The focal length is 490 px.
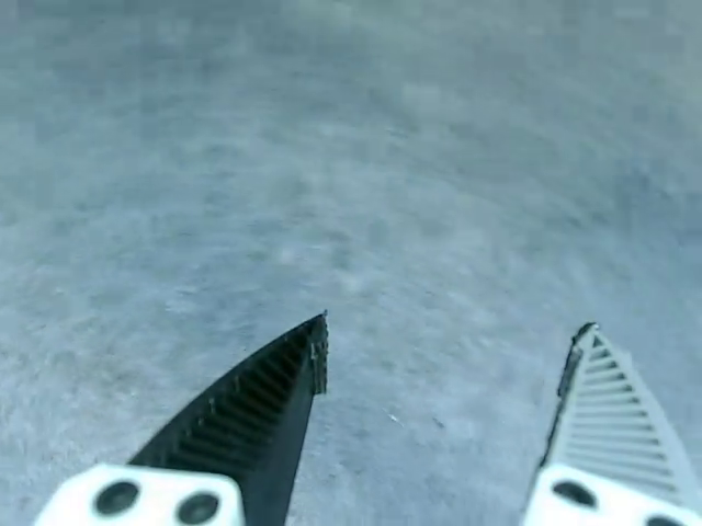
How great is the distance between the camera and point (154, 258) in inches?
9.26

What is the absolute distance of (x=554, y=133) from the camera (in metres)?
0.193

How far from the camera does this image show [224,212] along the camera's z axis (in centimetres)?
22.5

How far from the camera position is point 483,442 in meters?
0.236

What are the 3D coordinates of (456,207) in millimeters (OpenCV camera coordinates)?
(44, -24, 207)

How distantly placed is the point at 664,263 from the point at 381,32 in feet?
0.480

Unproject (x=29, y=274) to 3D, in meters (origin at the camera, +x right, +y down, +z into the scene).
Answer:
(-0.160, 0.005, 0.247)

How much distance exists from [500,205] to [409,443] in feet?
0.402

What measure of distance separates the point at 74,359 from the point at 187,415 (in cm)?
20.1

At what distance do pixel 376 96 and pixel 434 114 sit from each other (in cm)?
2.4

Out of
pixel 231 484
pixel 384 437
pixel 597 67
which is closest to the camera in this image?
pixel 231 484

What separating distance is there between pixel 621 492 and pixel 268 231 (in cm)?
17.7

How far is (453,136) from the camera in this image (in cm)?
19.9

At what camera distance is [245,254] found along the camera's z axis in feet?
0.751

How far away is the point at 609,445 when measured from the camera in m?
0.083

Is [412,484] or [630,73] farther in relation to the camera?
[412,484]

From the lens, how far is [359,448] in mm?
247

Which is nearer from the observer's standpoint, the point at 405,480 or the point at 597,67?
the point at 597,67

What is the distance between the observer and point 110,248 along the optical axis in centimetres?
23.7

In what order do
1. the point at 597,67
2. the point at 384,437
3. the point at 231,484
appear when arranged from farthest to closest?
the point at 384,437 > the point at 597,67 > the point at 231,484

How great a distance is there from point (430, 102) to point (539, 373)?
5.01 inches

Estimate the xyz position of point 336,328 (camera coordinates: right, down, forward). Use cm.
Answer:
(-0.7, 2.9, 23.1)
